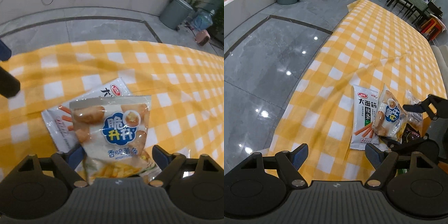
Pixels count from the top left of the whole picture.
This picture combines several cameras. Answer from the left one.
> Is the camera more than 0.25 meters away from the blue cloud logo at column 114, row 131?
No
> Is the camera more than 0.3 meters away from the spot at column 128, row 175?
No
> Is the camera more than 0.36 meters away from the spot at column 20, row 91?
No
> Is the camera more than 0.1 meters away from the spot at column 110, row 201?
No
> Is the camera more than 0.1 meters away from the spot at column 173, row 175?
No
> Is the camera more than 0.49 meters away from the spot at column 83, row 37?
Yes
